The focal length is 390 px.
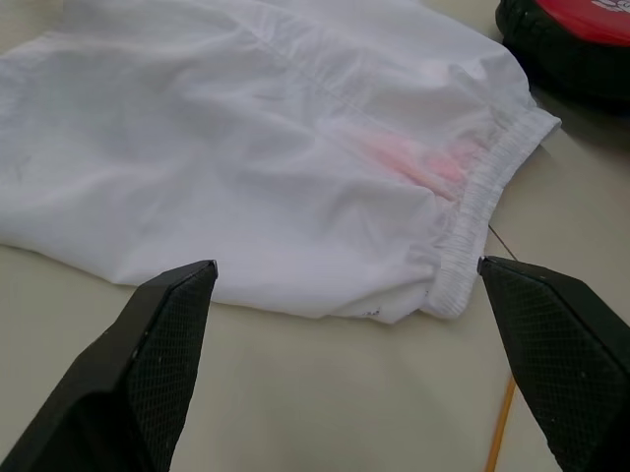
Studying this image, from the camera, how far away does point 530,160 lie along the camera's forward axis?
0.354 m

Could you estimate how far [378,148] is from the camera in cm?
29.0

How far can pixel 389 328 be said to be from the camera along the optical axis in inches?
9.75

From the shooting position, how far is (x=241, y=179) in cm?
26.2

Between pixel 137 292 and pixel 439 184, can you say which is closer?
pixel 137 292

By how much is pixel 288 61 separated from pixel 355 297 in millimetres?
207

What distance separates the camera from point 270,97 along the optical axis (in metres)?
0.297

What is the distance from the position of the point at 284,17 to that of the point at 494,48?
0.189 meters

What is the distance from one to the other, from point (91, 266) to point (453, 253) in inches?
8.64

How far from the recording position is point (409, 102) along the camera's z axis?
1.059ft

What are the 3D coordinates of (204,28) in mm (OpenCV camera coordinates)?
(-85, -168, 313)

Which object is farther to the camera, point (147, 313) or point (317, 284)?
point (317, 284)

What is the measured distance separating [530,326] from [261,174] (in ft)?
0.690

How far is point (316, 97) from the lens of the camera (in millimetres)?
307

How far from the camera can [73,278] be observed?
0.721 ft

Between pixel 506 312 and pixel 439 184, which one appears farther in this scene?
pixel 439 184

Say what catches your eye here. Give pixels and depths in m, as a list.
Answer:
- gathered waistband (482, 197): 0.307 m

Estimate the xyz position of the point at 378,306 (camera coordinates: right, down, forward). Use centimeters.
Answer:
(4.0, 4.1, 22.6)
